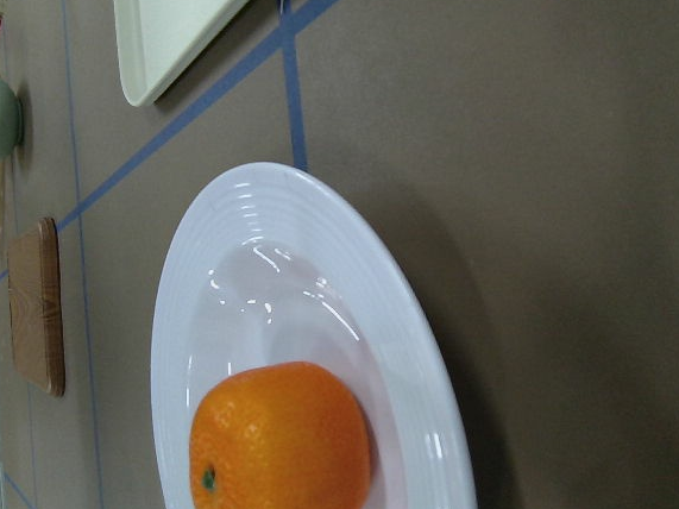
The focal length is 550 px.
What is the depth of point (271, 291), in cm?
23.6
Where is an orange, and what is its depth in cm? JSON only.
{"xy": [277, 437], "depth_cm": 17.8}
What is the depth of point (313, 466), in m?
0.178
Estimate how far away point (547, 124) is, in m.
0.151
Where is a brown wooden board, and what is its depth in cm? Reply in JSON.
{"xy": [32, 253], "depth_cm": 69.6}
